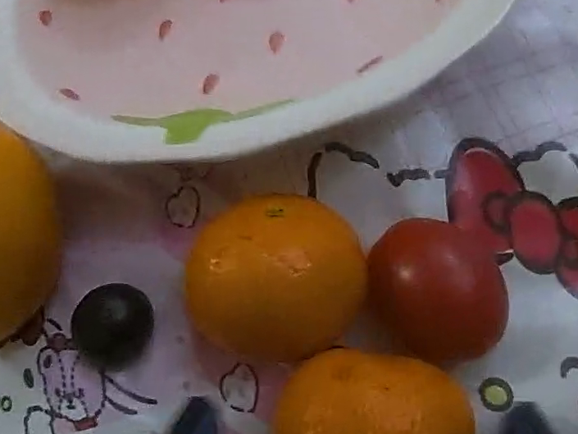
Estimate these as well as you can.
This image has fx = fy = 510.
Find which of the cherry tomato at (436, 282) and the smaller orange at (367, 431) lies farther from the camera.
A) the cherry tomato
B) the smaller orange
A
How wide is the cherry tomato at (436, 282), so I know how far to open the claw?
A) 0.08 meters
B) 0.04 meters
B
